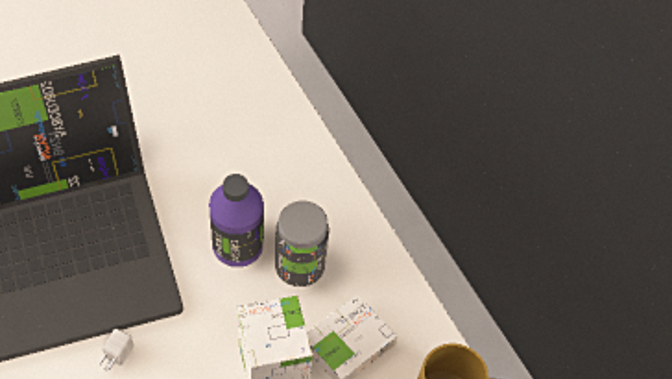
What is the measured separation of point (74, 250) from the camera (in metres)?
1.278

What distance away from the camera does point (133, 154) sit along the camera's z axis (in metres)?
1.315

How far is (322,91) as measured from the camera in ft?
7.630

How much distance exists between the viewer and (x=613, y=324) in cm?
165.2

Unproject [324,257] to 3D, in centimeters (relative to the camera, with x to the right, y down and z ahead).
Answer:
(-1.5, 8.2, 125.0)

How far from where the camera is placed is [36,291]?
4.091 ft

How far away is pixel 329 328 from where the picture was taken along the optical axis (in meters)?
1.231

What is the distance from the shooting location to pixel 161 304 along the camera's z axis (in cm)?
125.0

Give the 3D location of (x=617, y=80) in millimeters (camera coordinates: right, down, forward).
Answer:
(360, -138, 1401)

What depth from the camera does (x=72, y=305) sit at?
1.240m
